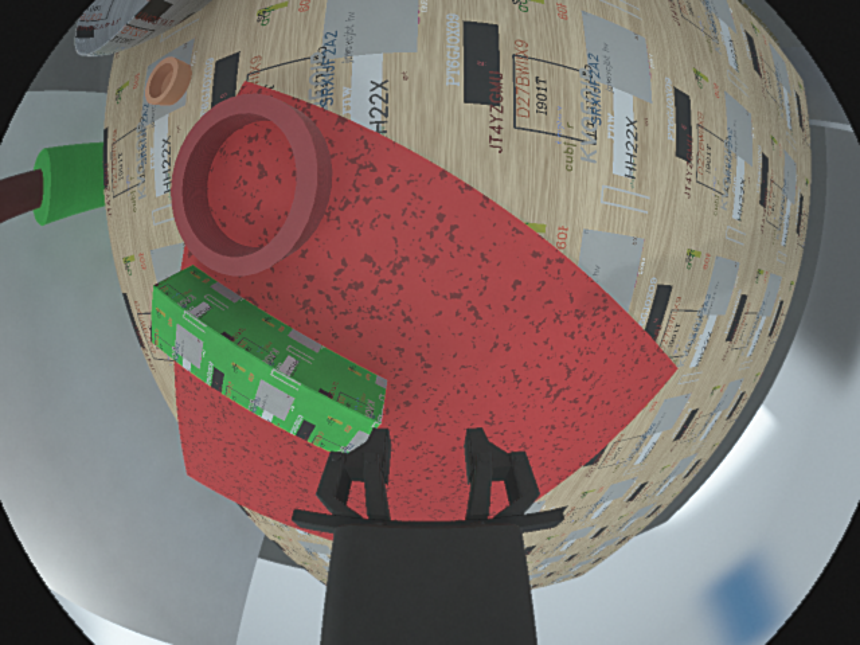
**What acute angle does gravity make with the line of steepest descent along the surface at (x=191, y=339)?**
90°

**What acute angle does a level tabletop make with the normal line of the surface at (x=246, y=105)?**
89°

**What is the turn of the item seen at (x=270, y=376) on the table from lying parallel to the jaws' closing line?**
34°

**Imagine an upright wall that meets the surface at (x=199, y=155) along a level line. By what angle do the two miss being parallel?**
1°

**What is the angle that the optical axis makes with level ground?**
64°

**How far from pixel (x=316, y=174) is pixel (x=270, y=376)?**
4 inches

